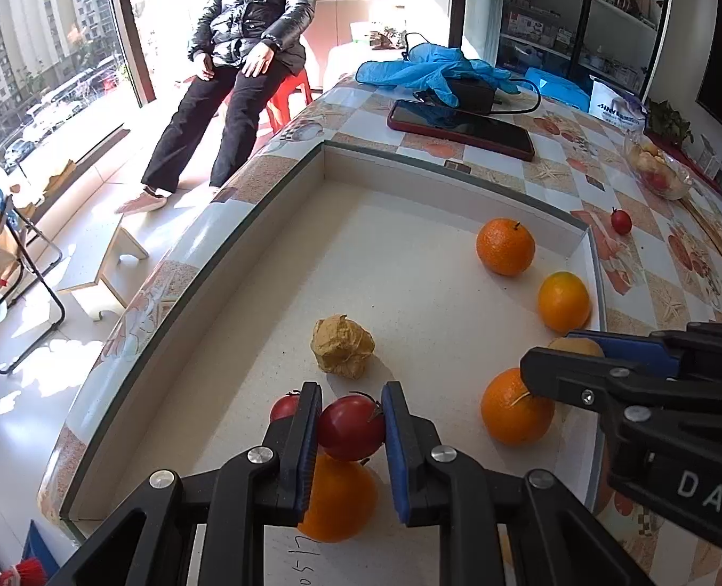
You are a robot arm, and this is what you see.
Tell me the distance from the viewpoint to the surface at <104, 245>.
Answer: Relative to the camera, the surface at <104, 245> sits at a depth of 712 mm.
Tell me the distance from the viewpoint to the surface at <244, 54>.
Answer: Relative to the camera, the surface at <244, 54> sits at a depth of 951 mm.
Tell me the distance from the viewpoint to the surface at <120, 189>.
Answer: Relative to the camera, the surface at <120, 189> sits at a depth of 1190 mm.
Tell me the distance from the viewpoint to the surface at <307, 366>.
Answer: Relative to the camera, the surface at <307, 366> sits at a depth of 158 mm.
Tell me the distance from the viewpoint to the surface at <91, 285>.
Answer: Relative to the camera, the surface at <91, 285> sits at a depth of 651 mm.
